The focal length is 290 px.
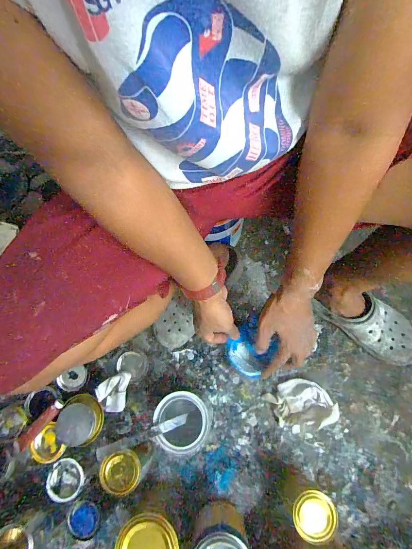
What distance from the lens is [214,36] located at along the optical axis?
0.220 m

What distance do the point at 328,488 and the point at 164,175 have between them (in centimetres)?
69.1

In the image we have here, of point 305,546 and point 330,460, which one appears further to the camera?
point 330,460

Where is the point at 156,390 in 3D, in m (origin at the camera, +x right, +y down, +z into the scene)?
(-0.115, 0.271, 0.664)

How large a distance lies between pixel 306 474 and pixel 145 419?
0.363 m

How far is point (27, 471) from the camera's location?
22.84 inches

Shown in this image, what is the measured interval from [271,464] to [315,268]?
0.468 m

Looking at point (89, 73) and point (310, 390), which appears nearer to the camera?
point (89, 73)

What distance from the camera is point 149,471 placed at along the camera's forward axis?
2.004 feet

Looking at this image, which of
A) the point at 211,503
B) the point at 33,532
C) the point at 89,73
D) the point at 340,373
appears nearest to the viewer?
the point at 89,73

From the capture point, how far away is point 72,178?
10.82 inches

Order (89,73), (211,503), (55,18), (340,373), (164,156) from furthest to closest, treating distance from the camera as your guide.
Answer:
(340,373) > (211,503) > (164,156) > (89,73) > (55,18)

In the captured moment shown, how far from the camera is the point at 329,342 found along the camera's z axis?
68.1 centimetres

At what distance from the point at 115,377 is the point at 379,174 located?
0.574 metres

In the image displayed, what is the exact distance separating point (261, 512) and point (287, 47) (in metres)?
0.755

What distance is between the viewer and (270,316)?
0.453 metres

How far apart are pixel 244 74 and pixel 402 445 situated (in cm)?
76.3

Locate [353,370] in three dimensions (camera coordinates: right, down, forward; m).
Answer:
(0.342, 0.222, 0.659)

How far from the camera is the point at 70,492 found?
1.831ft

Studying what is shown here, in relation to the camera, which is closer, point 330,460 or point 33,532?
point 33,532

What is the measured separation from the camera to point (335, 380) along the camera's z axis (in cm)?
66.0

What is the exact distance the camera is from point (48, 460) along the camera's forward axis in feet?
1.848

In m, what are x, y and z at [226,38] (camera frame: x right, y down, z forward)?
(0.016, -0.187, 0.225)
